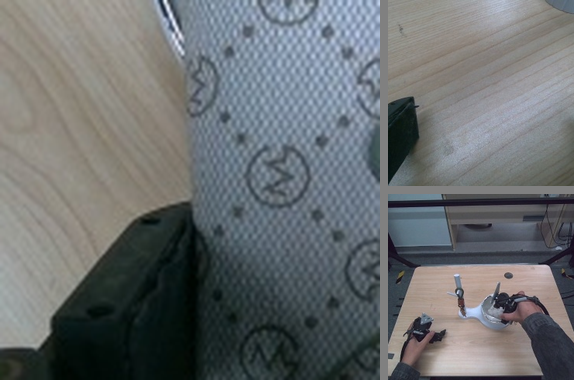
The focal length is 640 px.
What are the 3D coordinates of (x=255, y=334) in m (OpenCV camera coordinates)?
(0.008, 0.018, 0.079)

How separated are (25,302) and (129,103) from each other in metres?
0.071

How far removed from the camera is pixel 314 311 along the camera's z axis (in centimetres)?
7.7

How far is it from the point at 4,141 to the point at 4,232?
28mm

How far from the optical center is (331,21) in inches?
2.91

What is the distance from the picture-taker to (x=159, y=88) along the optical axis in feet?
0.659

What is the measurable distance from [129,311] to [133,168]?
0.139 m

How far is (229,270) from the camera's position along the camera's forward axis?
0.080m

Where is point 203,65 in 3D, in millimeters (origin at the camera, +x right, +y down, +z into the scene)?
(2, -15, 79)

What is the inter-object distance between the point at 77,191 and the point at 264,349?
13.7 centimetres

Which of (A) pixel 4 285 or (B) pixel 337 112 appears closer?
(B) pixel 337 112

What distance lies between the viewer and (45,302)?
0.215 metres

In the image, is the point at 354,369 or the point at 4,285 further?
the point at 4,285

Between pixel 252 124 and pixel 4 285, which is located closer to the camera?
pixel 252 124

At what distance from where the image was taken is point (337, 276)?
2.97 inches

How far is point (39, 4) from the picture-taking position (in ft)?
0.651

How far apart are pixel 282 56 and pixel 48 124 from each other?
13.9 cm

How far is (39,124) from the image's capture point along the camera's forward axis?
0.672 ft

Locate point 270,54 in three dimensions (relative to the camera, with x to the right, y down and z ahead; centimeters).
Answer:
(1.0, -1.6, 7.6)

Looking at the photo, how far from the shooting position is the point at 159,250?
80 millimetres
